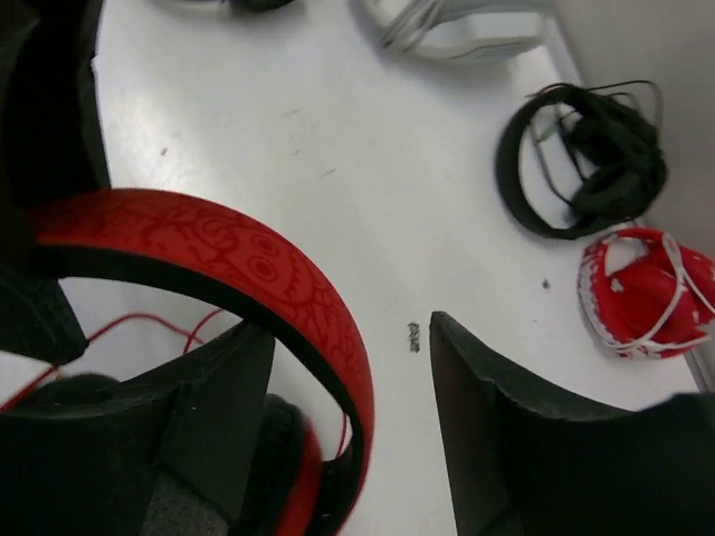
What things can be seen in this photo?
Red and black headphones, a black bundle with a band and wires, a red and white item, a white item with a cord, dark gripper fingers, a pale surface
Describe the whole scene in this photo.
A pair of red and black headphones with a patterned band is close to the camera, near the dark fingers of a gripper. Behind it is a pale surface with small dark marks, and other items lie along the far side, including a black bundle with a band and wires, a red and white item, and something white with a cord. The background is a little blurry.
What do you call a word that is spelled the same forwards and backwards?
It is called a palindrome.
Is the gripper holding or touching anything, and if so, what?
The red and black headphones are right by the left gripper finger and may be touching it, but a firm grip can't be made out.
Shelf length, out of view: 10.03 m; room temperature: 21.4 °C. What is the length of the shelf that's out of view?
The shelf is 10.03 m long.
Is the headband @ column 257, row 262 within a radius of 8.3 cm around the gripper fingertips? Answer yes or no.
Yes.
